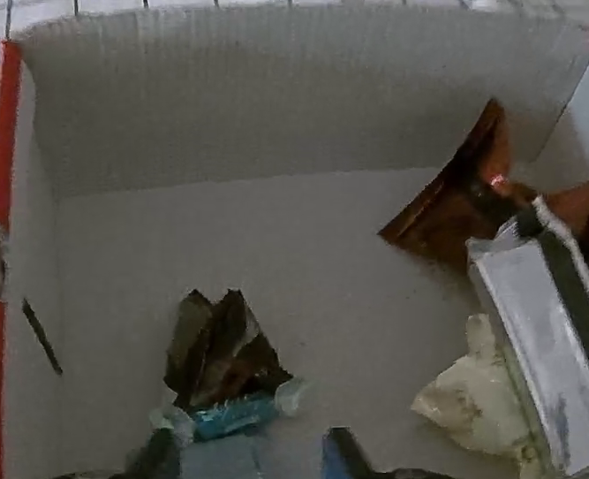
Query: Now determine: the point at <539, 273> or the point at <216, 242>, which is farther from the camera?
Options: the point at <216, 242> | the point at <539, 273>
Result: the point at <216, 242>
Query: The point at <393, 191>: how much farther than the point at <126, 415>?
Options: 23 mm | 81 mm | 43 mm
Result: 81 mm
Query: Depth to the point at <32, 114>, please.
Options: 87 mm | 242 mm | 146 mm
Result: 242 mm
